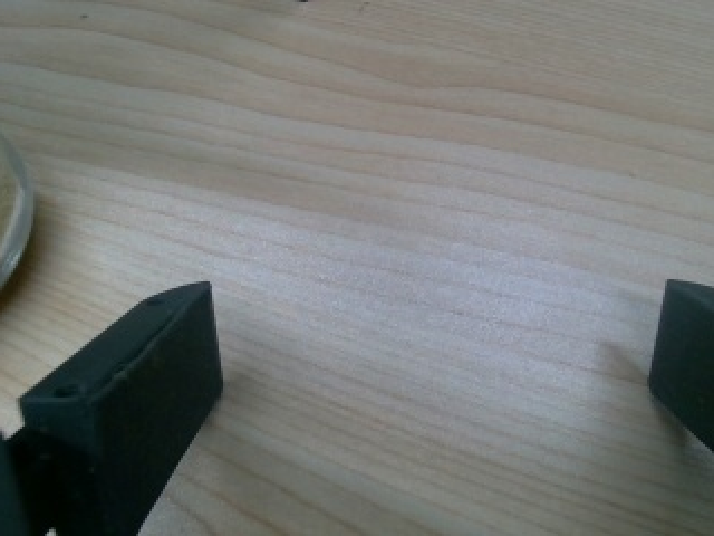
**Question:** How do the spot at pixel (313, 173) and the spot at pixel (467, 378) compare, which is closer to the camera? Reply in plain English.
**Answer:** The spot at pixel (467, 378).

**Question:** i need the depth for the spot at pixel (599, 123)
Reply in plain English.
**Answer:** Its depth is about 10.2 cm.

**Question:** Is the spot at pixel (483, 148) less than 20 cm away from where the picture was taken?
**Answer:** Yes.

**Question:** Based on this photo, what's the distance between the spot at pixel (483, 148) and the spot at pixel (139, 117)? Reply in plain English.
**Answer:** It comes to 7.6 cm.

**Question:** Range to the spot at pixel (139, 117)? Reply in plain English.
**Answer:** I'd estimate 11.1 cm.

